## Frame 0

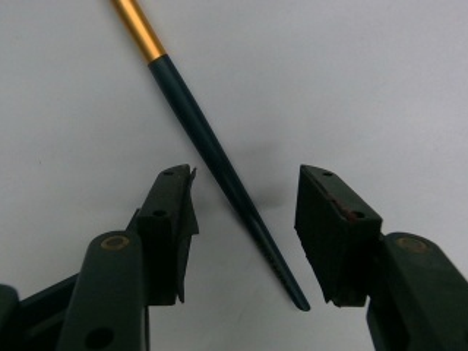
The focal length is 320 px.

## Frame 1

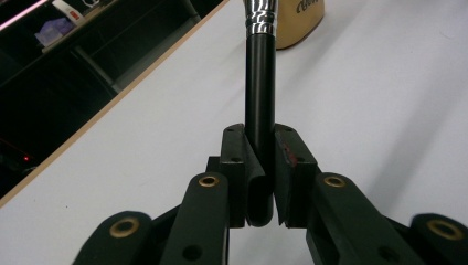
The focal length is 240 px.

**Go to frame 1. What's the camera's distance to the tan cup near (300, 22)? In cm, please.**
About 23.4 cm

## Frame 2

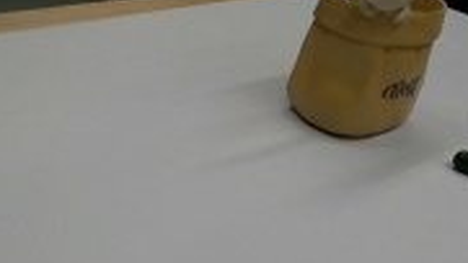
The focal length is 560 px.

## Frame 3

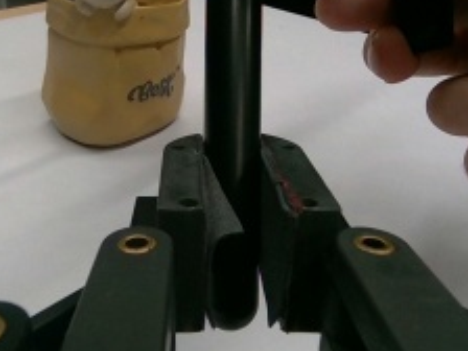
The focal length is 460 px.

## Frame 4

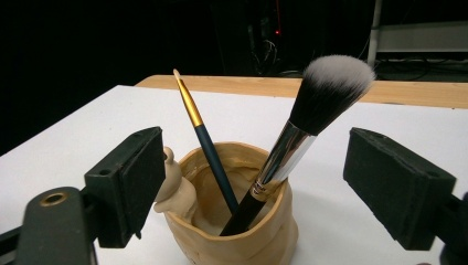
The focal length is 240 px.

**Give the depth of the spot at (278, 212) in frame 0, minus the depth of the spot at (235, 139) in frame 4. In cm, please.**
-17.5 cm

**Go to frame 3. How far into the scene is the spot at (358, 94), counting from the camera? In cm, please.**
About 35.1 cm

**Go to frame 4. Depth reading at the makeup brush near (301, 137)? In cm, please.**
About 11.1 cm

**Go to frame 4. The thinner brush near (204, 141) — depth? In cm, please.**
About 15.9 cm

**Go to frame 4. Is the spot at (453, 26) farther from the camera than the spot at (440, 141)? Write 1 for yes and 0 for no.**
1

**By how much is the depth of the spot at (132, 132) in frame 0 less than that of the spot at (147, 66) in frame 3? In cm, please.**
12.4 cm

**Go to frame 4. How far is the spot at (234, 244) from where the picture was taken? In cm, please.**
About 11.1 cm

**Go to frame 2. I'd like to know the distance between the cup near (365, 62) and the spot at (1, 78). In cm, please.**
About 22.4 cm

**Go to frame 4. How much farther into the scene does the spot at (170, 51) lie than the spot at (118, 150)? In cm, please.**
About 134.7 cm

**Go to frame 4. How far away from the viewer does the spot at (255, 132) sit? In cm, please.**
About 29.8 cm

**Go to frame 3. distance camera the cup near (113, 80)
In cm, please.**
About 22.4 cm

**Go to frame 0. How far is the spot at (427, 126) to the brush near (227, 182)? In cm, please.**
About 7.9 cm

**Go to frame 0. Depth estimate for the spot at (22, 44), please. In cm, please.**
About 9.5 cm

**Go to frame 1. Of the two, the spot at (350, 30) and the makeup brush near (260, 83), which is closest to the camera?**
The makeup brush near (260, 83)

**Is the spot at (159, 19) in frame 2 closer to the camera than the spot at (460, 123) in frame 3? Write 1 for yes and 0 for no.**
0

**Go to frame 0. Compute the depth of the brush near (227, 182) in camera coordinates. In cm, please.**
About 11.3 cm

